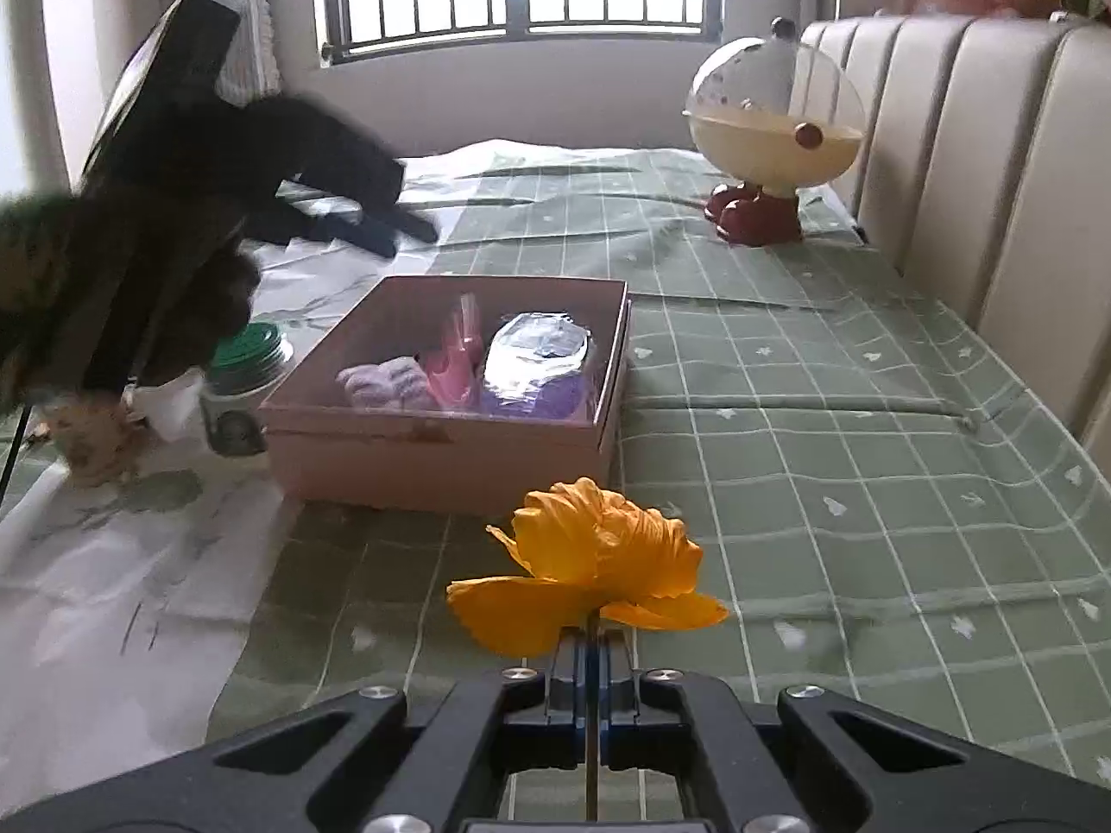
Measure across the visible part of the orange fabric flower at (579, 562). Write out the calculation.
Actual span ≈ 3.3 cm
Endpoints: (565, 483), (589, 617)
Apparent span = √((589 − 565)² + (617 − 483)²) = 136 px
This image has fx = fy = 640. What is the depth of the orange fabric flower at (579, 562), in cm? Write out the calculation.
Depth = focal length × actual span ÷ apparent span = 640 × 3.3 ÷ 136 = 15.5 cm
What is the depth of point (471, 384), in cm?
40.6
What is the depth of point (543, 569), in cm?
14.7
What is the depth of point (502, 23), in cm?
175.7
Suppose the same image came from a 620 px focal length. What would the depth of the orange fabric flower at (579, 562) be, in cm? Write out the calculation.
Depth = focal length × actual span ÷ apparent span = 620 × 3.3 ÷ 136 = 15.0 cm
